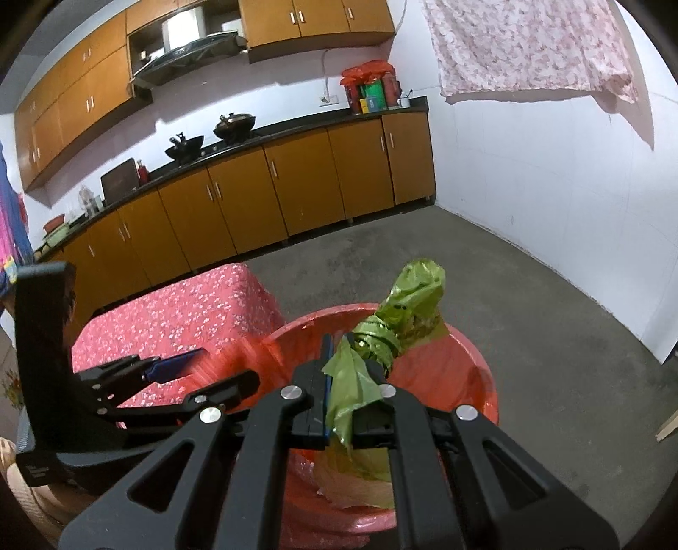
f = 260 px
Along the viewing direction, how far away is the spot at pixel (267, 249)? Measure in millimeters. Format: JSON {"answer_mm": 1816}
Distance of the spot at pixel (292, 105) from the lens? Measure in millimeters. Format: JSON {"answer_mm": 1775}
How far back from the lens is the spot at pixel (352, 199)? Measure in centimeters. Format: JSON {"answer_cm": 174.5}
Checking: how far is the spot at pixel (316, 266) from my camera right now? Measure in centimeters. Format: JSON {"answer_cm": 147.9}
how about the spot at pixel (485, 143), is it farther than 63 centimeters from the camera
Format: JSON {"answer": true}
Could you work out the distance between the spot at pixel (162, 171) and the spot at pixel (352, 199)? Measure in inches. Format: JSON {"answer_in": 63.7}
